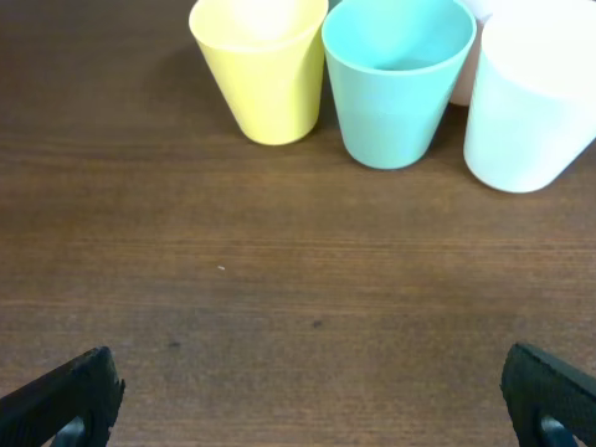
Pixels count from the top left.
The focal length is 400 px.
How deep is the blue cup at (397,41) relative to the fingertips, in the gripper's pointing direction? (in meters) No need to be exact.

~0.20 meters

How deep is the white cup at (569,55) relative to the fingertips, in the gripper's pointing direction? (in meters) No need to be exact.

~0.14 meters

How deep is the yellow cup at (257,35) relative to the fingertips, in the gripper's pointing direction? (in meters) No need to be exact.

~0.22 meters

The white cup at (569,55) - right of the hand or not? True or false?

true

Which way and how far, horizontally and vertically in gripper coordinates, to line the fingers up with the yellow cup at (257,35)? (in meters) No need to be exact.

left: 0.04 meters; up: 0.07 meters

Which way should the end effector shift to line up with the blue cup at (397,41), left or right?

right

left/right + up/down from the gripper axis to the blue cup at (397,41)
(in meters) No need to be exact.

right: 0.05 meters; up: 0.06 meters

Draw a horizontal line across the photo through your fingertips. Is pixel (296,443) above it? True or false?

false

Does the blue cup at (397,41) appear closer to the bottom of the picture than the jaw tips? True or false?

false

